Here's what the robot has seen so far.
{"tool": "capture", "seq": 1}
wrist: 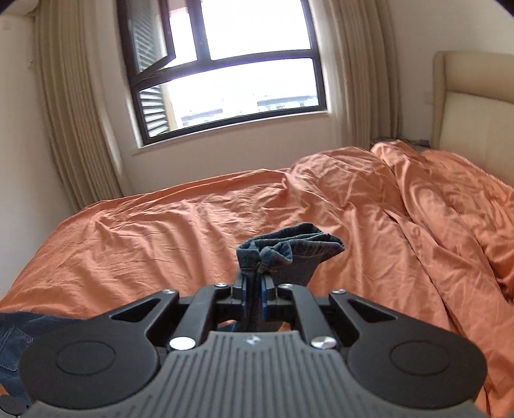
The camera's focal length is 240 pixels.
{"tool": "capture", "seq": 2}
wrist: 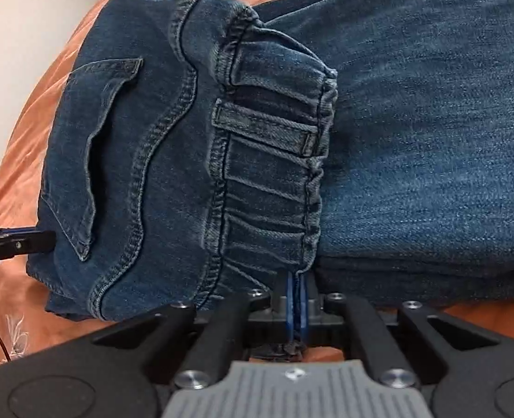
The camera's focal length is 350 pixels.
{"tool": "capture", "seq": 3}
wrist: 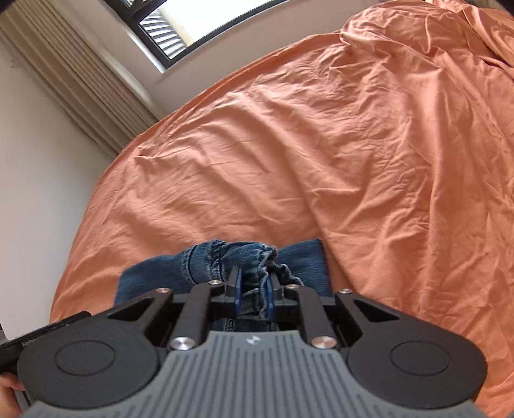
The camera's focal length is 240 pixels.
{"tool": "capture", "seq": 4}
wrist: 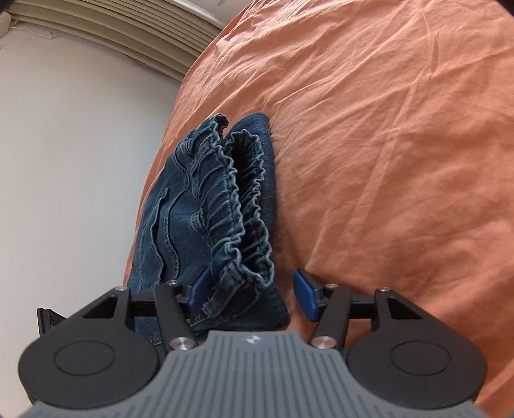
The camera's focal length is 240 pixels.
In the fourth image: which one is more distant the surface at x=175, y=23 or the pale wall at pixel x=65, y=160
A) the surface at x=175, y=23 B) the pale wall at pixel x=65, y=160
A) the surface at x=175, y=23
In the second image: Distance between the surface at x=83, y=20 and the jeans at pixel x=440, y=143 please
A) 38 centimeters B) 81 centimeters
B) 81 centimeters
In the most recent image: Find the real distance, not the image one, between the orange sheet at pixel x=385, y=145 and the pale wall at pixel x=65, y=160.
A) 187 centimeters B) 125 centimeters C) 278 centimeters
B) 125 centimeters
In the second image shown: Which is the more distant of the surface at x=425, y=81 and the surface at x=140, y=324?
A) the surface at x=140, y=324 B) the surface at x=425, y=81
B) the surface at x=425, y=81
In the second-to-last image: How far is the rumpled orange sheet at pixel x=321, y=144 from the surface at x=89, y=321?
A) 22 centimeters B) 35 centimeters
B) 35 centimeters
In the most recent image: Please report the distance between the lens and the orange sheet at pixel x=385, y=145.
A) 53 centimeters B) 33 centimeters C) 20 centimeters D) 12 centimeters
D) 12 centimeters
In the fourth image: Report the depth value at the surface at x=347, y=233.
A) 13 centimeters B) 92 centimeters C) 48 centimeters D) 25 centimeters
A) 13 centimeters
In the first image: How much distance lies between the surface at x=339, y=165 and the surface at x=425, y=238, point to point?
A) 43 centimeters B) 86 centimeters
A) 43 centimeters
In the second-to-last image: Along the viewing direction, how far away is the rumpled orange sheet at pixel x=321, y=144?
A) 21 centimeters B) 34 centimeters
B) 34 centimeters
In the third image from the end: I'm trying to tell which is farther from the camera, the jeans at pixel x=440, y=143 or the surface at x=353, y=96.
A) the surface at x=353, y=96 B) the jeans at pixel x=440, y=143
A) the surface at x=353, y=96
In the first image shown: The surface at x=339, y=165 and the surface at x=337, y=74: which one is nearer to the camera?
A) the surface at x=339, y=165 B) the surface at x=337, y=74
A) the surface at x=339, y=165
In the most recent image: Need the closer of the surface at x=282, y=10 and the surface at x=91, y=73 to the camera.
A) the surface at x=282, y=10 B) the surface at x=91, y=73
A) the surface at x=282, y=10
